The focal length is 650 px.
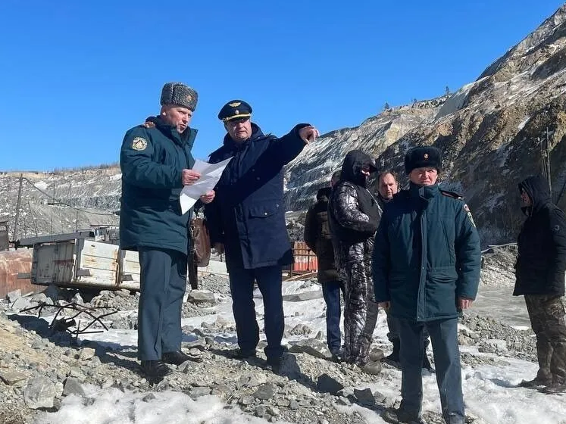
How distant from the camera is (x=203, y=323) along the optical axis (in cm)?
753

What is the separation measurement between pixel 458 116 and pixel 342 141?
1879cm

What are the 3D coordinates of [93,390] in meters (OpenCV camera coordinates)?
(-1.06, 1.01, 3.75)

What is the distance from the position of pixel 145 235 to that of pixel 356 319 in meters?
1.72

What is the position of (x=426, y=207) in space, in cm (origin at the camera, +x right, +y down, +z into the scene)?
(82, -3, 366)

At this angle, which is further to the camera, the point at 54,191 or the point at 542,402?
the point at 54,191

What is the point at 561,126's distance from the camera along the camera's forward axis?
21.3 m

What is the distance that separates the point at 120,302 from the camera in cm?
950

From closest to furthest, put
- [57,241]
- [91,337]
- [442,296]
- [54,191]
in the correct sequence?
1. [442,296]
2. [91,337]
3. [57,241]
4. [54,191]

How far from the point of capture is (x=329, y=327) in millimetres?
5442

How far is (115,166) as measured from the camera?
265 ft

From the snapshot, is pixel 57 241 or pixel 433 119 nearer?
pixel 57 241

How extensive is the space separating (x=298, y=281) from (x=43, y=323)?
9064 millimetres

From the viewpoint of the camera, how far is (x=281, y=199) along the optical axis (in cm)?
470

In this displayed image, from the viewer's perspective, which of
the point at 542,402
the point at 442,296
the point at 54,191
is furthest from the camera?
the point at 54,191

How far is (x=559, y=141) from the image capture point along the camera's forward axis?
69.2 ft

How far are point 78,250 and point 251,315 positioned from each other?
4.43m

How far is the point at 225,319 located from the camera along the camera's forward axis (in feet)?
26.4

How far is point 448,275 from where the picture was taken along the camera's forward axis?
3585mm

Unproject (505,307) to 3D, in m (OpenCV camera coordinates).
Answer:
(3.27, 1.40, 9.24)

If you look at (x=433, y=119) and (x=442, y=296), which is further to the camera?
(x=433, y=119)

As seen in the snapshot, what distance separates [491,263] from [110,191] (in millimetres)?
62893

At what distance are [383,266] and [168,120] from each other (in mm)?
1684
